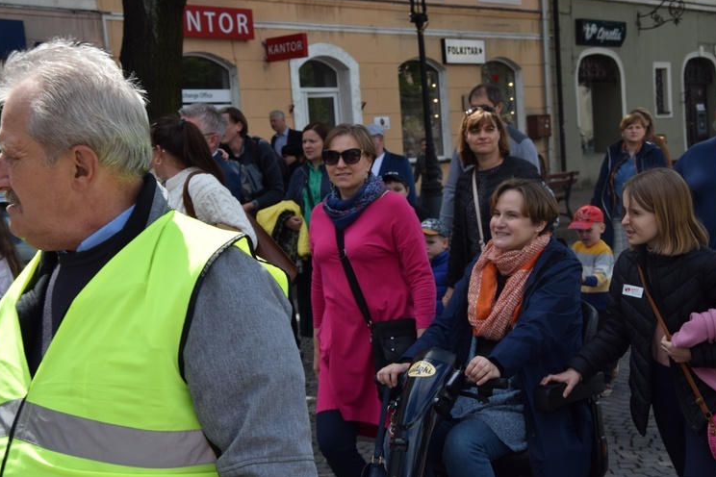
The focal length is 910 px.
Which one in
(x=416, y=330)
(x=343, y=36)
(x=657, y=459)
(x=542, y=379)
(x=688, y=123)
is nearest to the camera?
(x=542, y=379)

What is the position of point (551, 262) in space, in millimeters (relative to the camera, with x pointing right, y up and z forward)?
(767, -93, 3607)

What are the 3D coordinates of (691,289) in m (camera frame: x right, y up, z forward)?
(1.30, -0.20, 3.54)

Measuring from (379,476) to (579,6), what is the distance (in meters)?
20.8

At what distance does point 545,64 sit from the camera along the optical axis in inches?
843

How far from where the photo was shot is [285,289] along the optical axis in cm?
188

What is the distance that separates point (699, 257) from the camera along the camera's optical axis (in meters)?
3.57

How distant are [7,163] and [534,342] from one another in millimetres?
2191

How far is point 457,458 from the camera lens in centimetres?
331

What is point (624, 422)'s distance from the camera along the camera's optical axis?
5.74 m

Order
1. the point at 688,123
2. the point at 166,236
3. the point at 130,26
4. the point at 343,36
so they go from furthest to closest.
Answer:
the point at 688,123 > the point at 343,36 > the point at 130,26 > the point at 166,236

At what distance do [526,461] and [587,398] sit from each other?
1.20ft

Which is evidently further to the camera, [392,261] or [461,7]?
[461,7]

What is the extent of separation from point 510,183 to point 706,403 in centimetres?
117

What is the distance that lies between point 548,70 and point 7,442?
824 inches

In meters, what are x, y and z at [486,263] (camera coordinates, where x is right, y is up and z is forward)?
(0.53, -0.10, 3.73)

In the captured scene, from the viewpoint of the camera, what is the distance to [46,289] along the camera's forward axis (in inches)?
74.4

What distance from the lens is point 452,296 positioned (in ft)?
12.5

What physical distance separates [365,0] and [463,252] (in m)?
12.9

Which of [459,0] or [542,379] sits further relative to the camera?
[459,0]

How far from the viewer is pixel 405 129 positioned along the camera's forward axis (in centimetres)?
1865

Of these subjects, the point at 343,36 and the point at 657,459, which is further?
the point at 343,36

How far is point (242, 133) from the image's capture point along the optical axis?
738 cm
